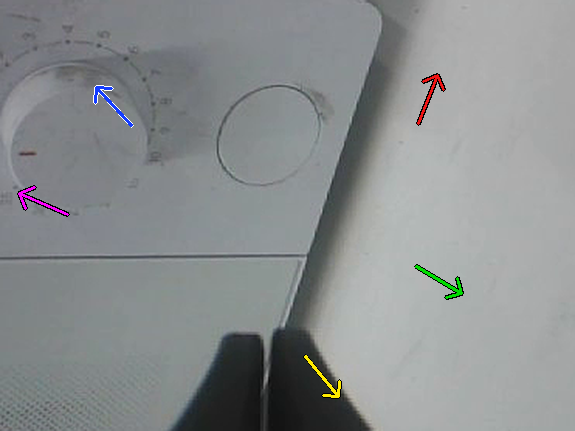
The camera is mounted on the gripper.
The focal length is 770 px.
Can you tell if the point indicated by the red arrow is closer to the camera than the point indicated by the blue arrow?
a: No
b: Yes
a
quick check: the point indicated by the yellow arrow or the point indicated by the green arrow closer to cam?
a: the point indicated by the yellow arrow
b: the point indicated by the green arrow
a
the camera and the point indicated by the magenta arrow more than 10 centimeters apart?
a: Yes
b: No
a
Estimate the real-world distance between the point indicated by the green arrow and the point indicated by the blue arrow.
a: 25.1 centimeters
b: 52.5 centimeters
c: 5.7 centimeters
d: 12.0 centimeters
d
